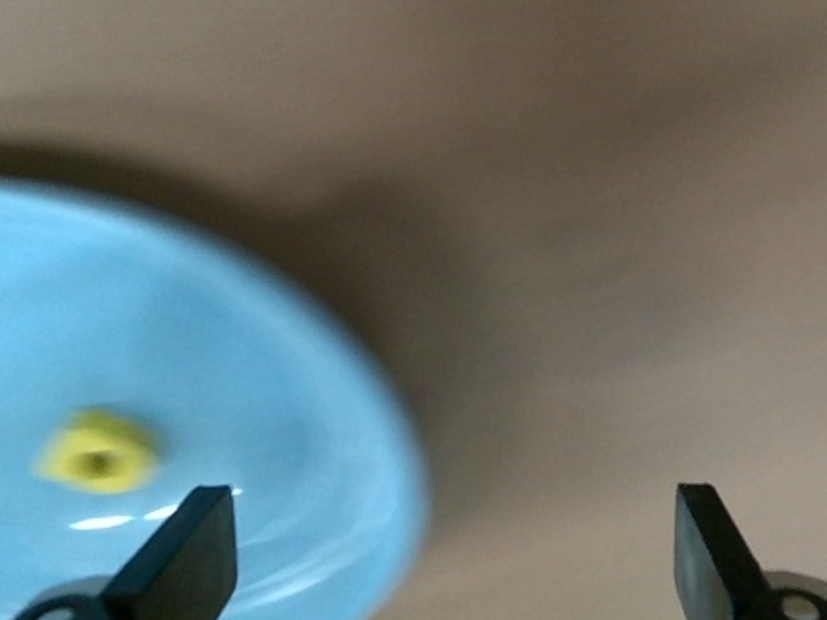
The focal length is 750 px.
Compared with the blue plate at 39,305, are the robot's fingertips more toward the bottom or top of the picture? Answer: Bottom.
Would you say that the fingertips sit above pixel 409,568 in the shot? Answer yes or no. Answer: Yes.
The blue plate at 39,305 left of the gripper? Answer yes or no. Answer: Yes.
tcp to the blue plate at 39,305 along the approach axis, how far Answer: Around 2.5 cm.
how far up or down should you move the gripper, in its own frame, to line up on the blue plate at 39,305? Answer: Up: 3.8 cm.
